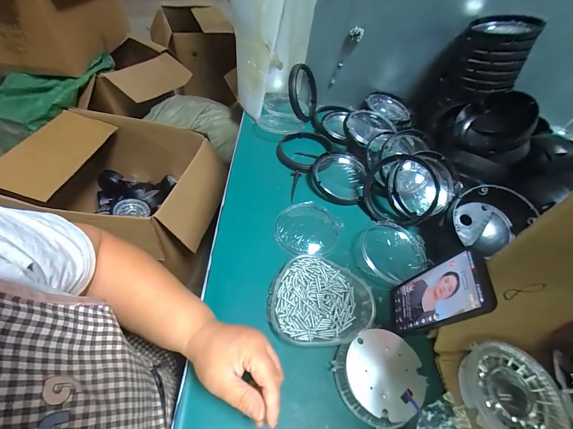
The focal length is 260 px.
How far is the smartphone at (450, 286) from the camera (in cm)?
34.6
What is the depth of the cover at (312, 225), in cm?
49.9
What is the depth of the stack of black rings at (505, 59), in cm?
61.1
